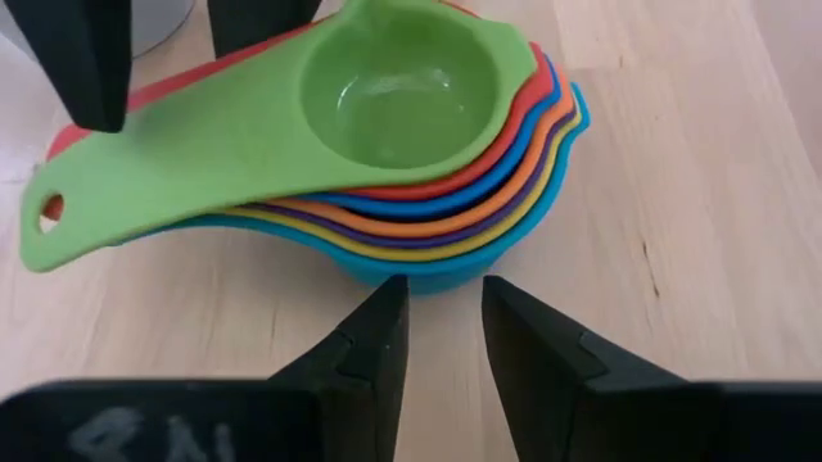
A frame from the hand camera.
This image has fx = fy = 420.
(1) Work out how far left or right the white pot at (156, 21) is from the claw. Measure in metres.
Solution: left: 0.130
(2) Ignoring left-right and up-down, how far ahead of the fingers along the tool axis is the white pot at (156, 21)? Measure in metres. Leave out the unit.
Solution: 0.117
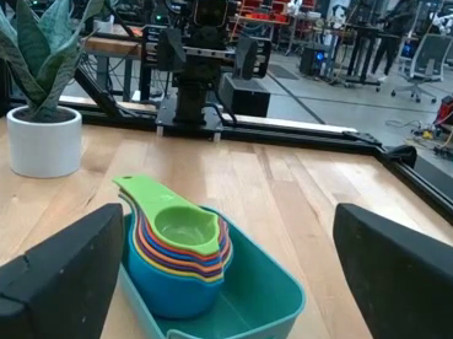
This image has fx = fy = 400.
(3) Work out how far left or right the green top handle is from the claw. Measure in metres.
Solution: left: 0.021
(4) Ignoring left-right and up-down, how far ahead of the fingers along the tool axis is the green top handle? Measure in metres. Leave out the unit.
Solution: 0.187
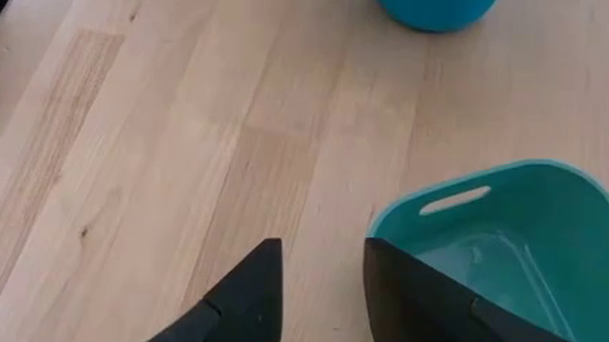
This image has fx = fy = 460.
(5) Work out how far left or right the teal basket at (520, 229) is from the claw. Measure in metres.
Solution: right: 0.104
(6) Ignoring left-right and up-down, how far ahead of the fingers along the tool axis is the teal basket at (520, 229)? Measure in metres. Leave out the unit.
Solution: 0.107
